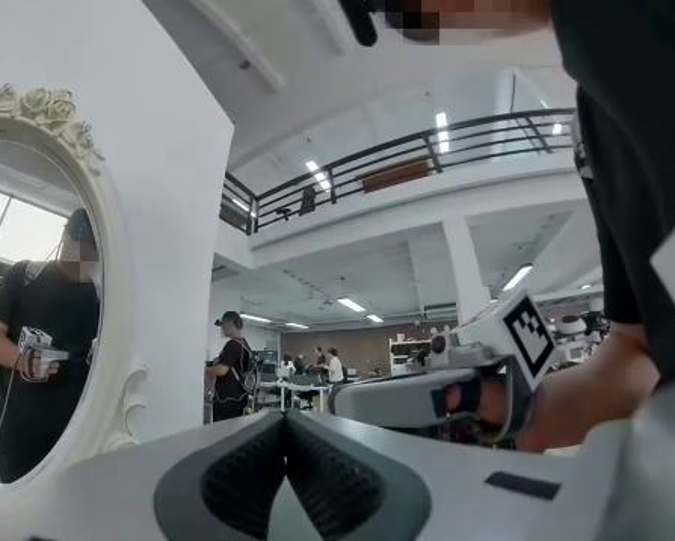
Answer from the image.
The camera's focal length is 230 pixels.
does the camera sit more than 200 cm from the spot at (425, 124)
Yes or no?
yes
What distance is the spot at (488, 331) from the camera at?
17.7 cm
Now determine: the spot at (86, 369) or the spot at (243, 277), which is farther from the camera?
the spot at (243, 277)
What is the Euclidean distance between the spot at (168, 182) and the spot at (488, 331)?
64.3 cm
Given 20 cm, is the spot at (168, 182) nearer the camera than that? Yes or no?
no
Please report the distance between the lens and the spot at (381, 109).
318.2 cm
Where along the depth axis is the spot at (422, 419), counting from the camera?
13.2 cm
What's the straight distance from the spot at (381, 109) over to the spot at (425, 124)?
67.4 cm
